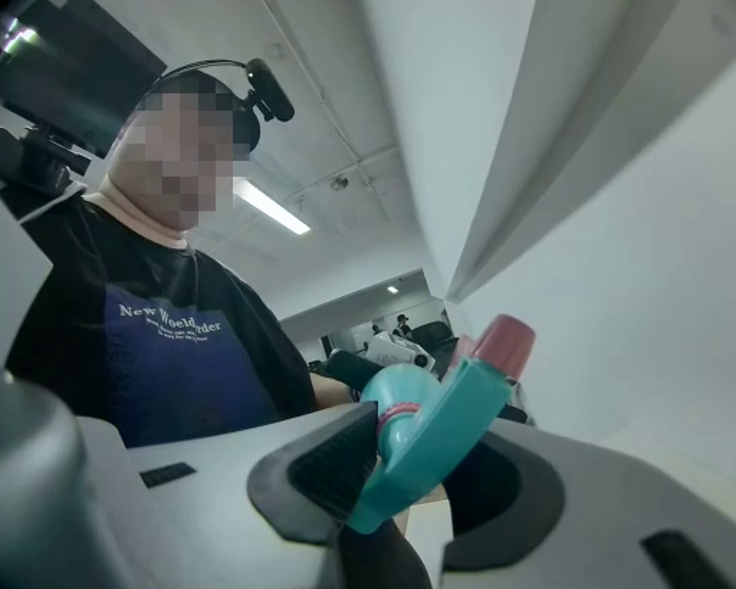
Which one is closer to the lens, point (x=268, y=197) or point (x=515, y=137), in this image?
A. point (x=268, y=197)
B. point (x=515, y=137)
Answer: B. point (x=515, y=137)
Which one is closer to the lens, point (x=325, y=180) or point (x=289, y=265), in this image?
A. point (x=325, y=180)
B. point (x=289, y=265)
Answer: A. point (x=325, y=180)
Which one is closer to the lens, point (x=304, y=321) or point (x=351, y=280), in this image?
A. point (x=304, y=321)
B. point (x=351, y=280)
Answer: B. point (x=351, y=280)
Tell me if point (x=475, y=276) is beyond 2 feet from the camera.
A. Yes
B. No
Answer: A. Yes
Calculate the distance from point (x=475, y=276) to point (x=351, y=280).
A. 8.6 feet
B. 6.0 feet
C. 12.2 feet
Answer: A. 8.6 feet
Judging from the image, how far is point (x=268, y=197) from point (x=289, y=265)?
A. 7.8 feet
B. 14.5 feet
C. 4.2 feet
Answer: A. 7.8 feet
